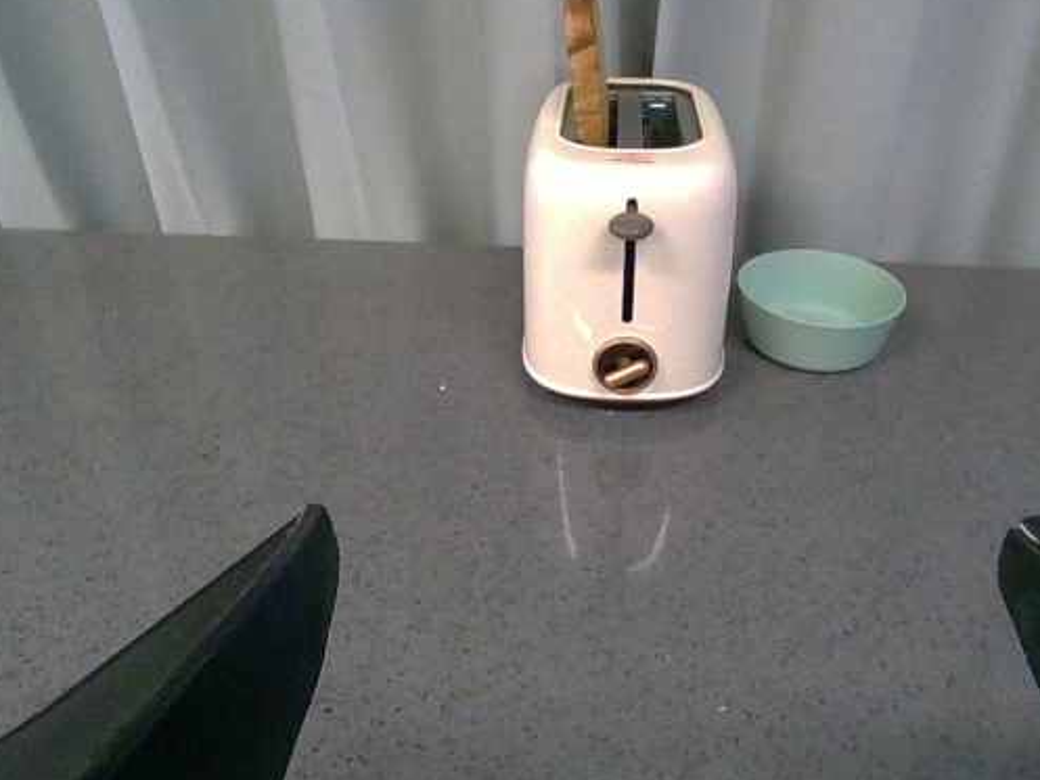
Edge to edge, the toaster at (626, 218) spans 0.122 m.
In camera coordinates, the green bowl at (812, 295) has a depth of 0.669 m.
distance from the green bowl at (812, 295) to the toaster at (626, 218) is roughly 0.276 m
